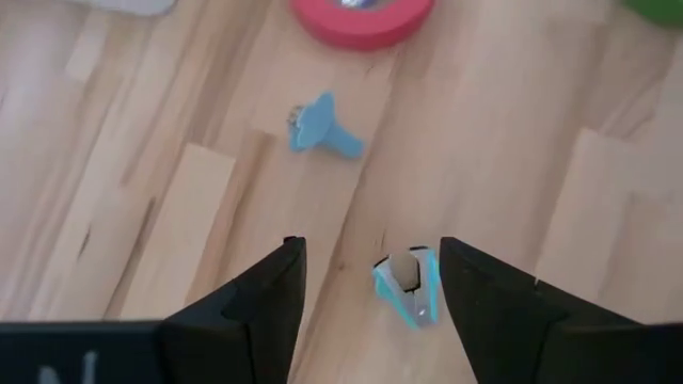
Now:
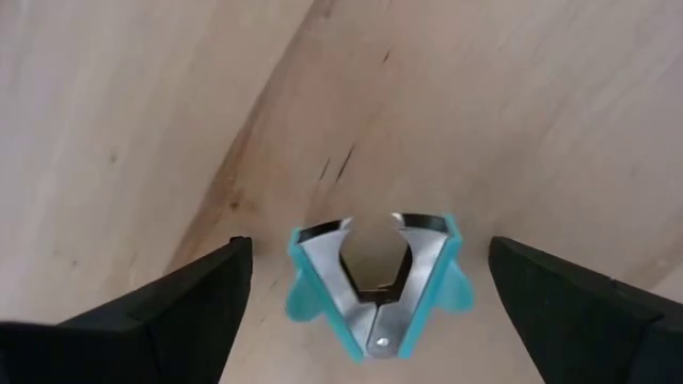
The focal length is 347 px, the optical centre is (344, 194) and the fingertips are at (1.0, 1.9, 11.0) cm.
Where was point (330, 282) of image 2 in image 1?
[391, 284]
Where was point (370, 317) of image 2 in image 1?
[412, 300]
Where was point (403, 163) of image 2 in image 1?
[408, 231]
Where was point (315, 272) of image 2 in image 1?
[383, 279]
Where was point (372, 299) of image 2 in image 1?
[410, 290]
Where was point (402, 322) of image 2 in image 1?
[426, 304]
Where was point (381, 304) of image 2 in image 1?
[414, 291]
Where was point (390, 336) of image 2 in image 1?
[424, 309]
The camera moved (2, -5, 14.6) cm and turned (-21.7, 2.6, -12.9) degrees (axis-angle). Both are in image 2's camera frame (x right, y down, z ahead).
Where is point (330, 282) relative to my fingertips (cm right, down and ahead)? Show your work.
Same point in image 1: (391, 284)
Lens distortion: small
With the camera's turn undone = (391, 284) rotated by (21.7, -2.6, 12.9) degrees = (368, 158)
Disparity in y = 158 - 282 = -124 px
Pixels from centre = 158 - 194 = -36 px
Depth = (focal length × move down - pixels from centre × move ahead) / disparity = (347 × (-5) - (-36) × 14.6) / (-124) = (-1735 - (-525.6)) / (-124) = -1209.4 / (-124) = 9.8 cm
Right of the camera = (x - centre x) × depth / focal length = (330 - 344) × 9.8 / 347 = -0.4 cm
Down from the camera = (y - centre y) × depth / focal length = (282 - 194) × 9.8 / 347 = 2.5 cm
Offset = (right, down, depth) - fingertips = (-0.4, 2.5, 9.8) - (1.0, 1.9, 11.0) = (-1.4, 0.6, -1.2) cm
Is that point where the fingertips would close? yes
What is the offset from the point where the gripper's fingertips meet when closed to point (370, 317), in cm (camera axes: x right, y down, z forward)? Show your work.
Same point in image 1: (412, 300)
Lens distortion: small
With the camera's turn undone = (412, 300) rotated by (21.7, -2.6, 12.9) degrees = (383, 176)
Disparity in y = 176 - 317 = -141 px
Pixels from centre = 176 - 194 = -18 px
Depth = (focal length × move down - pixels from centre × move ahead) / disparity = (347 × (-5) - (-18) × 14.6) / (-141) = (-1735 - (-262.8)) / (-141) = -1472.2 / (-141) = 10.4 cm
Right of the camera = (x - centre x) × depth / focal length = (370 - 344) × 10.4 / 347 = 0.8 cm
Down from the camera = (y - centre y) × depth / focal length = (317 - 194) × 10.4 / 347 = 3.7 cm
Offset = (right, down, depth) - fingertips = (0.8, 3.7, 10.4) - (1.0, 1.9, 11.0) = (-0.2, 1.8, -0.6) cm
Is that point where the fingertips would close? maybe
